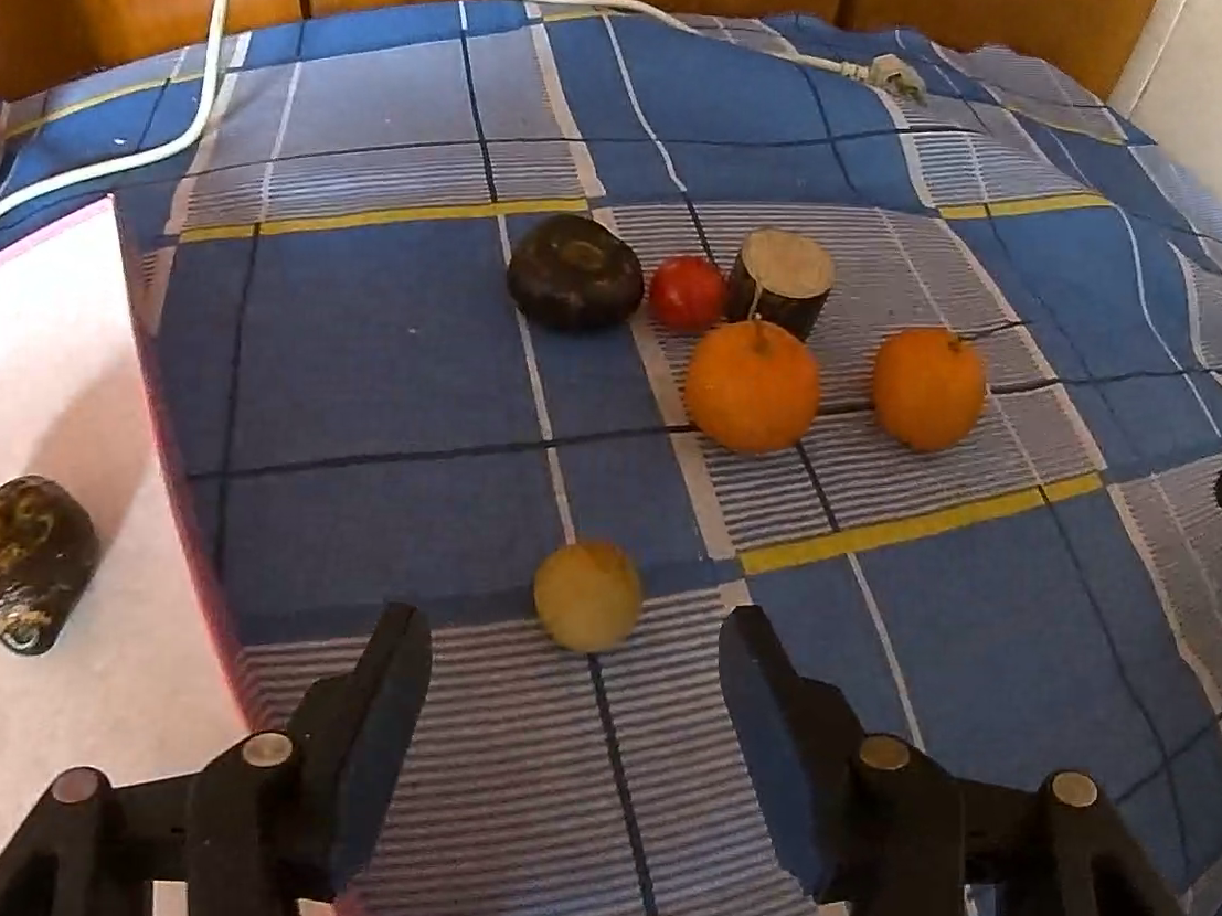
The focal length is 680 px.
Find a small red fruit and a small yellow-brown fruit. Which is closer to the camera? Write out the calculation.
Small red fruit: at (684, 289), depth ≈ 20.7 cm
Small yellow-brown fruit: at (586, 588), depth ≈ 14.4 cm
Depths: 14.4 < 20.7
Closer to the camera: small yellow-brown fruit
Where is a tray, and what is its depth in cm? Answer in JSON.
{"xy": [16, 370], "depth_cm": 17.9}
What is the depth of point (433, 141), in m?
0.27
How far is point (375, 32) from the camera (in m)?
0.32
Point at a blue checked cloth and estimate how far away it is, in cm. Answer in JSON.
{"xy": [1033, 598], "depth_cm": 17.3}
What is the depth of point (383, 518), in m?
0.17
